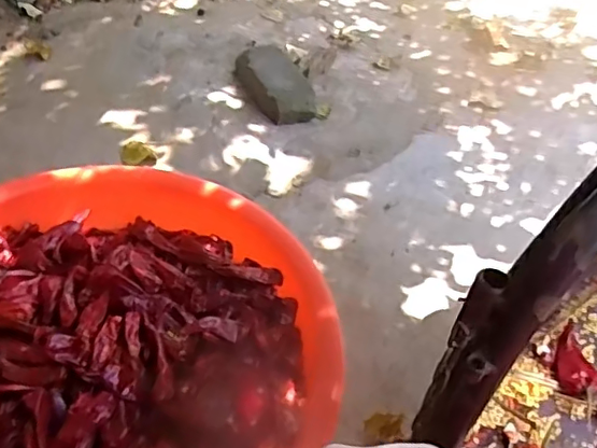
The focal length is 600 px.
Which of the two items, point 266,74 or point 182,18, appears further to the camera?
point 182,18

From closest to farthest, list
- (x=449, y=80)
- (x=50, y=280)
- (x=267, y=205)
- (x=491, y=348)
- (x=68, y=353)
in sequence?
(x=491, y=348) < (x=68, y=353) < (x=50, y=280) < (x=267, y=205) < (x=449, y=80)

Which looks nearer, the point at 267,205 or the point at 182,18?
the point at 267,205

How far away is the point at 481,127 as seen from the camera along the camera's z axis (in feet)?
4.588

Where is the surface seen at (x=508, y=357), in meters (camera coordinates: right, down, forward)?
(0.115, 0.073, 0.336)

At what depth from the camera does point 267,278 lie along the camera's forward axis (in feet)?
2.547

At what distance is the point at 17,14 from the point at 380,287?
1121 mm

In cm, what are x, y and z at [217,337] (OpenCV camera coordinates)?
(-9.2, 12.9, 67.9)

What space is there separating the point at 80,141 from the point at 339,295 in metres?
0.602

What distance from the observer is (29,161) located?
1140 mm

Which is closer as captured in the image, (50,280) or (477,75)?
(50,280)

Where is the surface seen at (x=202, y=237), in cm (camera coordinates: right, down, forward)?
(-13.8, 1.9, 85.8)

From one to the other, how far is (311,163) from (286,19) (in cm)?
56.4

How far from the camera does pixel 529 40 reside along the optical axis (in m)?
1.643

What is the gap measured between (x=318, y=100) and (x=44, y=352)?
33.68 inches

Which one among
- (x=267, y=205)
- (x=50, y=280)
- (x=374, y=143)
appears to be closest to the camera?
(x=50, y=280)

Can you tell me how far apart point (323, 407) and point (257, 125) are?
0.744 m

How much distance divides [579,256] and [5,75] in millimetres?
1315

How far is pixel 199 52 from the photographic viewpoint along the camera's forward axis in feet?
4.679

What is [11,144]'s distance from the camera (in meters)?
1.152

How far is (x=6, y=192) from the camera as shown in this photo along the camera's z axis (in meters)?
0.811

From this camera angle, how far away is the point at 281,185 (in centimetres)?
116.8

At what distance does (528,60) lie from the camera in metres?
1.599
